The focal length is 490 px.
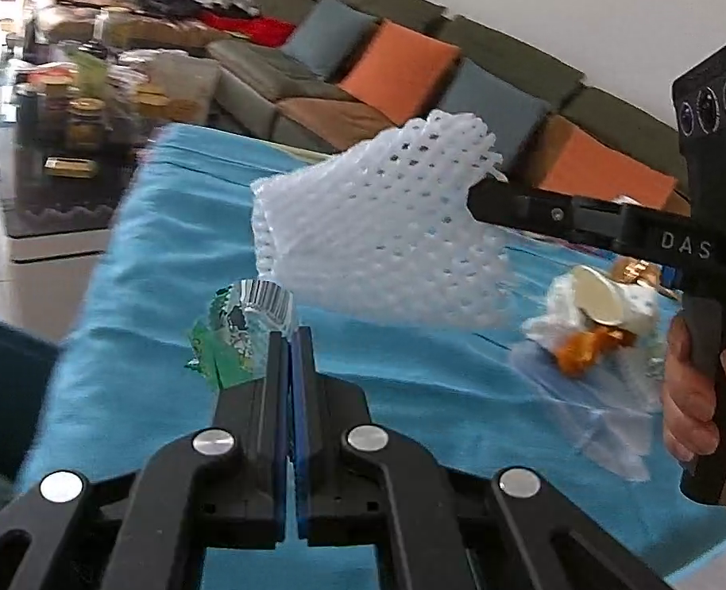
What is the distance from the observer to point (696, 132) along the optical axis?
0.206 m

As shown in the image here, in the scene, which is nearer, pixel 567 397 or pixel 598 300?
pixel 567 397

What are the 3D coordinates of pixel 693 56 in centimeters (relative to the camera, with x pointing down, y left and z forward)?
(-80.6, -130.3, 137.8)

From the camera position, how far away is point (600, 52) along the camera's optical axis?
1.644 meters

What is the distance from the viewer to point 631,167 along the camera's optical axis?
4.454ft

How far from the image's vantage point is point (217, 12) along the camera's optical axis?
7.715ft

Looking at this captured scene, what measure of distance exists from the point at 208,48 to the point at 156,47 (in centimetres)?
25.9

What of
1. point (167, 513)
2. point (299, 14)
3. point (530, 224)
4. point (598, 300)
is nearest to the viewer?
point (167, 513)

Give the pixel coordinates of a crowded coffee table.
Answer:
(75, 134)

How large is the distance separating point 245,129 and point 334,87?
1.410 feet

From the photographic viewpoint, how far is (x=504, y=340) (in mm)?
346

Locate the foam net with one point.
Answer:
[385,237]

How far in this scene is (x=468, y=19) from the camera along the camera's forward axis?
1.905m

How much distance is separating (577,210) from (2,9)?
3.903 meters

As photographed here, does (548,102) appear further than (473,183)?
Yes

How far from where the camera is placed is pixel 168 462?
72mm

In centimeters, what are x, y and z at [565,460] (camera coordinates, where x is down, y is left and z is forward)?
(10.2, -12.3, 26.6)

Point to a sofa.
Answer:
[360, 77]

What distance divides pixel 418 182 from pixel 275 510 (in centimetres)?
15.9

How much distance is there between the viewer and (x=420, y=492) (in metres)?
0.071
